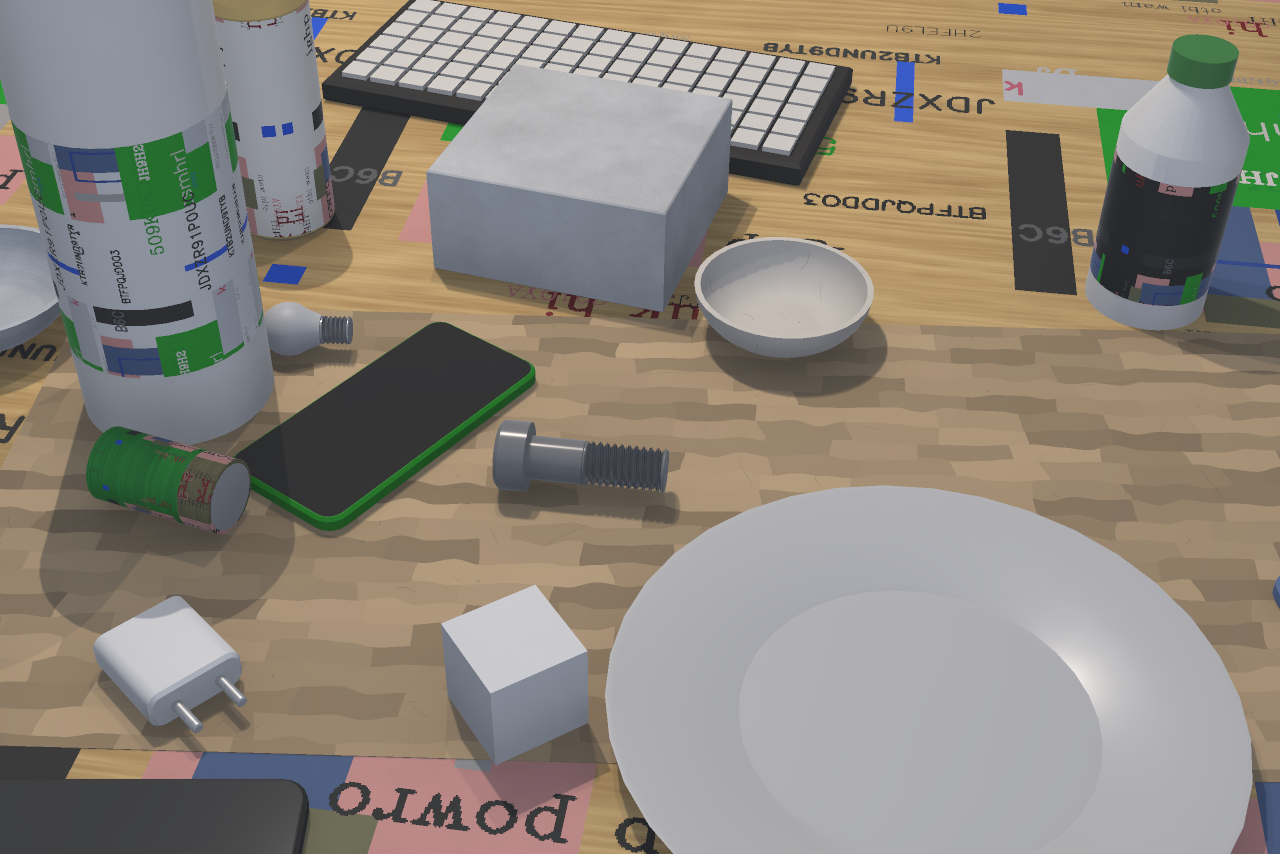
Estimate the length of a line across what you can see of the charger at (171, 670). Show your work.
Actual size ≈ 4.1 cm
Edges: (134, 704), (215, 631)
Size in the image = √((215 - 134)² + (704 - 631)²) = 109 px
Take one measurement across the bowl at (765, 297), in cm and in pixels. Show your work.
Actual size ≈ 8.7 cm
Edges: (696, 297), (872, 297)
Size in the image = 872 - 696 = 176 px
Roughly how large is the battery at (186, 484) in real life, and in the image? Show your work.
Actual size ≈ 6.8 cm
Edges: (89, 458), (247, 501)
Size in the image = √((247 - 89)² + (501 - 458)²) = 164 px
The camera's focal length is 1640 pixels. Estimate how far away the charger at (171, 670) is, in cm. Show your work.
Distance = focal length × actual size / size in the image = 1640 × 4.1 / 109 = 61.7 cm
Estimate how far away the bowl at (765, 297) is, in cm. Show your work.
Distance = focal length × actual size / size in the image = 1640 × 8.7 / 176 = 81.1 cm
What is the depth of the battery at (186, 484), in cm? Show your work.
Distance = focal length × actual size / size in the image = 1640 × 6.8 / 164 = 68.0 cm
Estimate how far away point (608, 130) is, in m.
0.86
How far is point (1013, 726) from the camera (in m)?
0.62
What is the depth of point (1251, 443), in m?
0.76
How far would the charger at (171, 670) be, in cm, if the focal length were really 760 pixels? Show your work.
Distance = focal length × actual size / size in the image = 760 × 4.1 / 109 = 28.6 cm
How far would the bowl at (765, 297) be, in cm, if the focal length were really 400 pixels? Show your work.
Distance = focal length × actual size / size in the image = 400 × 8.7 / 176 = 19.8 cm
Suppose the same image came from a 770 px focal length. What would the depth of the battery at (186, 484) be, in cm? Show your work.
Distance = focal length × actual size / size in the image = 770 × 6.8 / 164 = 31.9 cm
